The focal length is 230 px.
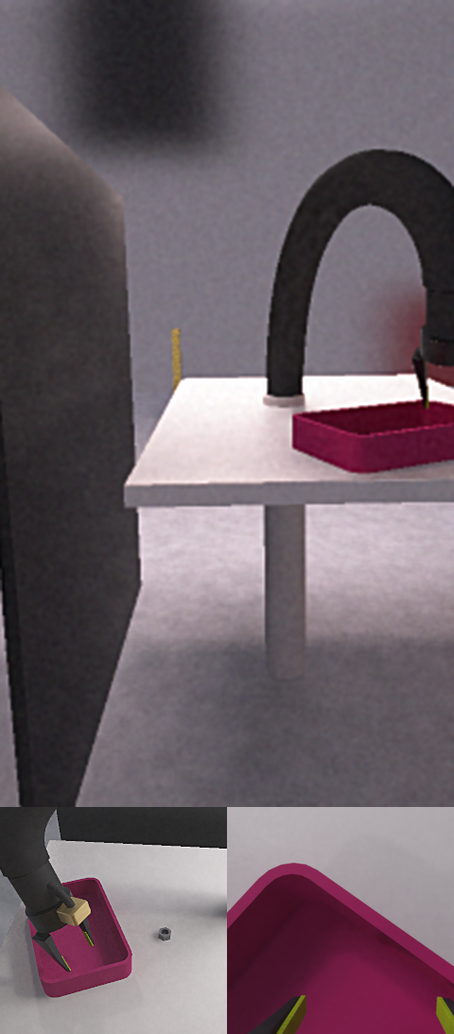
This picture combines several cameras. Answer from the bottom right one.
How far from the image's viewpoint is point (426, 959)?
0.111 metres

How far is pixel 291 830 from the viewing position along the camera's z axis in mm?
207

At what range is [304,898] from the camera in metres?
0.177

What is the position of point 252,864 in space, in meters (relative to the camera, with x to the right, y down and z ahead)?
(-0.074, -0.048, 0.204)

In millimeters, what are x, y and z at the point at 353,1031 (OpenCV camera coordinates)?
(9, 74, 151)

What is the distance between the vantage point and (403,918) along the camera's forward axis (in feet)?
0.550

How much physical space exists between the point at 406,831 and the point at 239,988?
0.589 feet

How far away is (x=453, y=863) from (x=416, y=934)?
0.066 metres

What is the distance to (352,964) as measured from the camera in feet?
0.535

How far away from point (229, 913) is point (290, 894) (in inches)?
1.55

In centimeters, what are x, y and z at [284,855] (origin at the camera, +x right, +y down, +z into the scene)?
(-4.7, -5.6, 20.1)

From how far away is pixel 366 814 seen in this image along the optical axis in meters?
0.197

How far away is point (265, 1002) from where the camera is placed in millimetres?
168

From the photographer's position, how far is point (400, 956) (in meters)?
0.150

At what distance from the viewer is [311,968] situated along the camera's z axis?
6.62 inches
